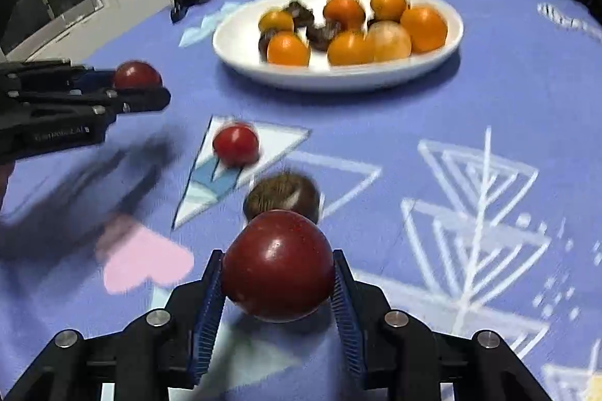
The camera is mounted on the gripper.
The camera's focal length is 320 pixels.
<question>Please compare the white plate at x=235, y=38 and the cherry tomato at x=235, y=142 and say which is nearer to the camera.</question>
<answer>The cherry tomato</answer>
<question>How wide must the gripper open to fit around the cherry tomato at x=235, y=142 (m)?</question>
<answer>Approximately 0.030 m</answer>
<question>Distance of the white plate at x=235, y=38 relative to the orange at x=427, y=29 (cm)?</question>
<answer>Approximately 19.9 cm</answer>
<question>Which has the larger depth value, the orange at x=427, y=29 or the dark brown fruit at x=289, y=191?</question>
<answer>The orange</answer>
